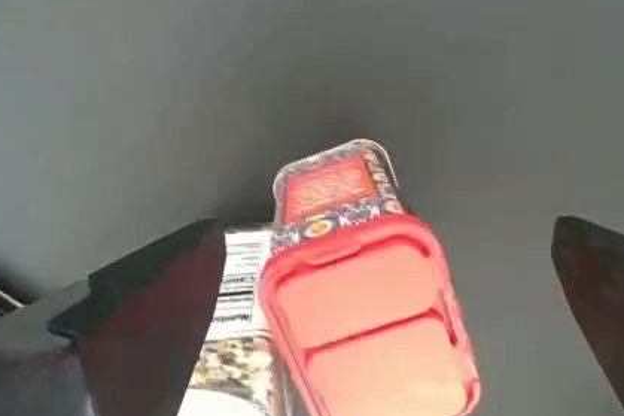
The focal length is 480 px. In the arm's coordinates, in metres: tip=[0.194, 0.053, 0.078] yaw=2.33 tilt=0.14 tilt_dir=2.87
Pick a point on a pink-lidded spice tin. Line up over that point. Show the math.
Pink-lidded spice tin: pixel (359, 284)
Where the gripper would land: (374, 223)
Error right in the image ~ -0.004 m
Error up in the image ~ -0.014 m
Image right, in the arm's axes = (cos(yaw), sin(yaw)) = (cos(2.33), sin(2.33)) = (-0.688, 0.725)
Image up, in the arm's axes = (-sin(yaw), cos(yaw)) = (-0.725, -0.688)
Move = error right * image right + error up * image up = -0.004 * (-0.688, 0.725) + (-0.014) * (-0.725, -0.688) = (0.013, 0.007) m
Target = tip + move = (0.194, 0.053) + (0.013, 0.007) = (0.207, 0.060) m
Length of the move = sqrt(0.013**2 + 0.007**2) = 0.015 m
Lined up before moving (within 0.02 m)? 0.015 < 0.02, so yes
